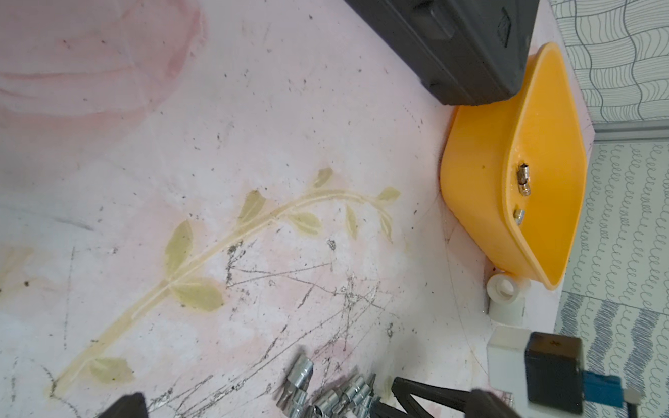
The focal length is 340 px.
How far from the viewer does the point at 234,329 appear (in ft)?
0.62

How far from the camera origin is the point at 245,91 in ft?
0.59

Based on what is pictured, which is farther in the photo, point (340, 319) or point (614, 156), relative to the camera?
point (614, 156)

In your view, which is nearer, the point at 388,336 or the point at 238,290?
the point at 238,290

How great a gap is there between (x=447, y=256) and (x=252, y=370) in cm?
23.6

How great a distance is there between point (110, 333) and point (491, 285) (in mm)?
410

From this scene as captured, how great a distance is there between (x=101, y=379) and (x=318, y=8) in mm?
219

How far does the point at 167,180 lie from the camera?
0.511ft

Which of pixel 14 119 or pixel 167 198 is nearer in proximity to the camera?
pixel 14 119

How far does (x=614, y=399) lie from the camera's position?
18.9 centimetres

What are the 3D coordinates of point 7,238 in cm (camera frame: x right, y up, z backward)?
(-12.2, -1.0, -11.6)

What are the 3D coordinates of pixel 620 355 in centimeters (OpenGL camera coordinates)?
(55.3, -26.8, -70.4)

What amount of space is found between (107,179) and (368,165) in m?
0.17

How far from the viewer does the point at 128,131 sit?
0.467 ft

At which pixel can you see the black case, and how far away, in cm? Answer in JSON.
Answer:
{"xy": [431, 5], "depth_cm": 20.1}

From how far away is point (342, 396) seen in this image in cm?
25.4

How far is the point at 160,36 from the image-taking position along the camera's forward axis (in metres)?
0.15

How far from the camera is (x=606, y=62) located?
0.63m
